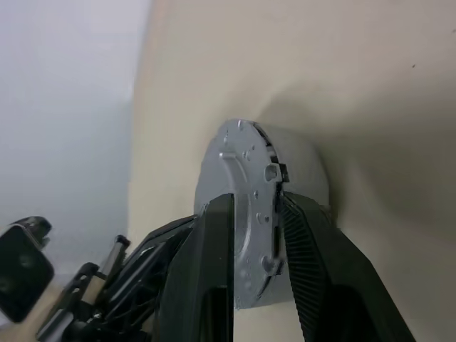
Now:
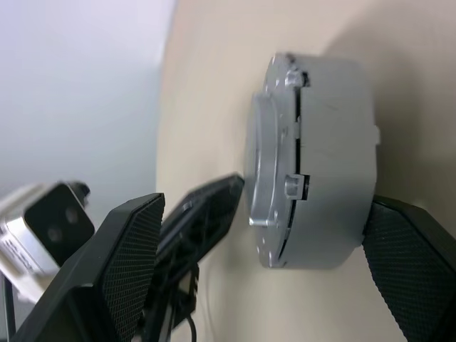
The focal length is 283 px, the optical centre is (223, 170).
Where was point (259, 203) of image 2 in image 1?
moved
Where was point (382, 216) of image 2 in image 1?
on the gripper
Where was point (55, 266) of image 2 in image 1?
[8, 317]
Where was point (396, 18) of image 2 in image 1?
[312, 70]
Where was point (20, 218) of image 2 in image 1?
out of view
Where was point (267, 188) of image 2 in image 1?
moved
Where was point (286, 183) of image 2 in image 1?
moved
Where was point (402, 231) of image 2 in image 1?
on the gripper
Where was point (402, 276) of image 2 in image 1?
on the gripper
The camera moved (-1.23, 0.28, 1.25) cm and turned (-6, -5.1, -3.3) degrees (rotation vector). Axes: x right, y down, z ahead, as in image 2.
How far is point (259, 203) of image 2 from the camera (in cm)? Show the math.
Same point in image 1: it moved, so can't triangulate
Depth by eye ≈ 9.2 cm
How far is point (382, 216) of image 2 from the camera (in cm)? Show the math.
Same point in image 1: it moves with the camera, so can't triangulate
Depth by eye ≈ 7.8 cm
